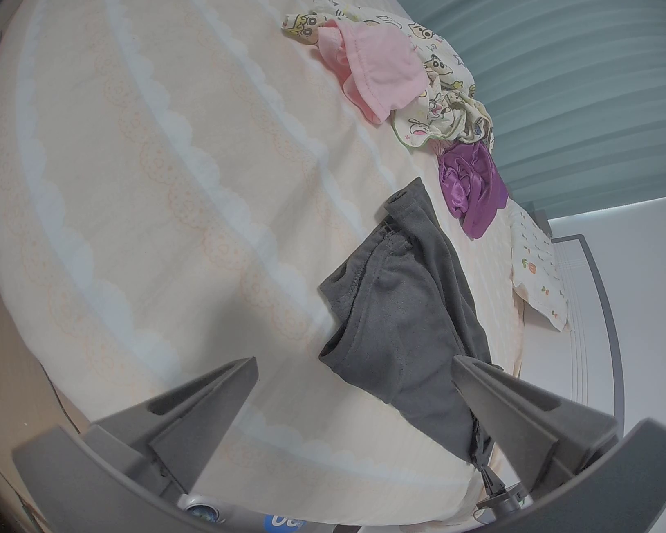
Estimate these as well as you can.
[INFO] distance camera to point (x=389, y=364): 142 millimeters
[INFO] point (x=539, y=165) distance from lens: 955 millimeters
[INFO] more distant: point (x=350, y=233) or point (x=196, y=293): point (x=350, y=233)
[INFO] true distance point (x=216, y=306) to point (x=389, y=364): 117 millimeters
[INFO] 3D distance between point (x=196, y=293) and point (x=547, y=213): 2020 millimeters
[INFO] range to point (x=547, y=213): 1115 millimeters
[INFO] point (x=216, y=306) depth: 97 millimeters
